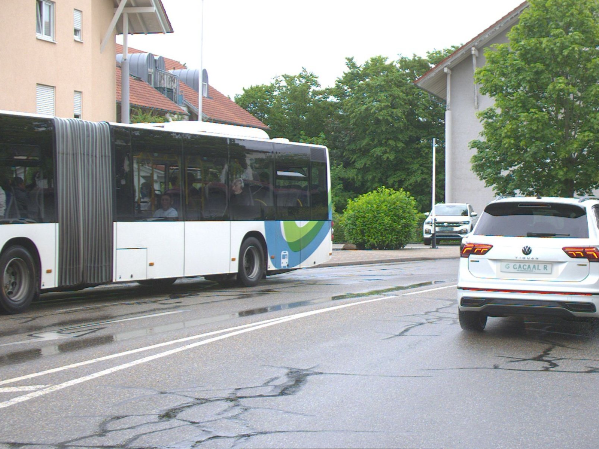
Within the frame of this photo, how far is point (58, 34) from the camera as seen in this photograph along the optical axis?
138ft

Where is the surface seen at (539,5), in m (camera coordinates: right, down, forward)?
(11.26, -10.21, 60.01)

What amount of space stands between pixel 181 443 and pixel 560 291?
674 cm

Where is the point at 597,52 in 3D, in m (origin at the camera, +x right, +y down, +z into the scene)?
(11.61, -6.67, 49.73)

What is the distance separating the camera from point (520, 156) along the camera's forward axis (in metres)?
51.8

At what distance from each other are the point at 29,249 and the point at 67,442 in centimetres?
980

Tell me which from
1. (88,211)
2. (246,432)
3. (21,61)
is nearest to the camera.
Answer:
(246,432)

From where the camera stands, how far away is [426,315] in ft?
57.3

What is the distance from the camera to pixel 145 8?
4867 centimetres

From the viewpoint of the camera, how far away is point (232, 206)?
24058 mm

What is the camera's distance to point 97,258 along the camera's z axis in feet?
63.1

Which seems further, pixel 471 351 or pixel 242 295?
pixel 242 295

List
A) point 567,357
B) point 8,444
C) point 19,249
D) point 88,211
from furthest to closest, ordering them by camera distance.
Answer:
1. point 88,211
2. point 19,249
3. point 567,357
4. point 8,444

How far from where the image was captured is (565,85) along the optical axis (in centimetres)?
4636

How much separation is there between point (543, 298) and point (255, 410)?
5.19 meters

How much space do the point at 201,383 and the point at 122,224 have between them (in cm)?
926

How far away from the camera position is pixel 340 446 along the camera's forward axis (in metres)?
8.21

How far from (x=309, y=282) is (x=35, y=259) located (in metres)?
8.24

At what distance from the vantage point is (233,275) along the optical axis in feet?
76.6

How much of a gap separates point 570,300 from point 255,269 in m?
10.2

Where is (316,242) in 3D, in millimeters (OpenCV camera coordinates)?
(332, 358, 25305)

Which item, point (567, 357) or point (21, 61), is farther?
point (21, 61)

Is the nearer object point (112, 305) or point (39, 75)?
point (112, 305)
